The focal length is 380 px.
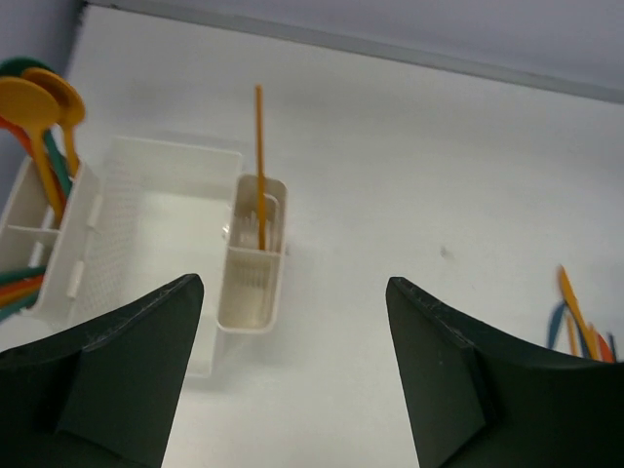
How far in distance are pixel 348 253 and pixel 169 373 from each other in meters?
0.343

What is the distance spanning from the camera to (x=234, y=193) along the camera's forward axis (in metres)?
0.307

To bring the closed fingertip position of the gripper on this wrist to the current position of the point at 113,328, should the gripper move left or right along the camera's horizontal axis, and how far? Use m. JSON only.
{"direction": "left", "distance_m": 0.041}

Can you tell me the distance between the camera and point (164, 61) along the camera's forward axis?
475mm

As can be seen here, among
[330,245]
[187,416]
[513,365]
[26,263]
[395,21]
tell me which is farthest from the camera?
[395,21]

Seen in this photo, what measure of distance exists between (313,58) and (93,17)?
0.284 metres

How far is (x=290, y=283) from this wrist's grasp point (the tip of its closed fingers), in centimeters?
28.4

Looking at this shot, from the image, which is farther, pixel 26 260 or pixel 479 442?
pixel 26 260

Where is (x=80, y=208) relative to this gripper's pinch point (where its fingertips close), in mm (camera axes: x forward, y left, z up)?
(150, 175, 42)

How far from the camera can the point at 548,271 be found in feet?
1.548

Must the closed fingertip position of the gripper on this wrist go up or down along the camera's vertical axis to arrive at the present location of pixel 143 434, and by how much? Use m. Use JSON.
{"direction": "down", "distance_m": 0.034}

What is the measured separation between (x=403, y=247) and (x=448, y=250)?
5.8 centimetres

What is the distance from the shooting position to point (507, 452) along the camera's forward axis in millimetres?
66

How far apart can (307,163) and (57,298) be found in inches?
11.67

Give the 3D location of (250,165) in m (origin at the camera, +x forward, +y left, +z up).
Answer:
(0.457, 0.070, 0.089)

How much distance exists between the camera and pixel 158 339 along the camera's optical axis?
109 mm

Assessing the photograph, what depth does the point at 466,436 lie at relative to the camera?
76 mm

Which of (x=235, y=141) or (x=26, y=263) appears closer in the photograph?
(x=26, y=263)

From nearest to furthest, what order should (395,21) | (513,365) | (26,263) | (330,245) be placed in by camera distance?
(513,365)
(26,263)
(330,245)
(395,21)

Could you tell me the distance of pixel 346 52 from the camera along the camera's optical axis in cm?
51.7

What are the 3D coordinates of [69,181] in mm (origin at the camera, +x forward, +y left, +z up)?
(307, 194, 47)

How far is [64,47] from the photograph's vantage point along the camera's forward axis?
0.487 meters

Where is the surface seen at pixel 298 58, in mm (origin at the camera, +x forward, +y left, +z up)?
(499, 12, 239)

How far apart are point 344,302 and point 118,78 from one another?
15.15 inches

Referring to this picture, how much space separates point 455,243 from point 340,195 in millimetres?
153

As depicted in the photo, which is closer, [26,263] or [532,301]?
[26,263]

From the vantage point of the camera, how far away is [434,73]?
51.8cm
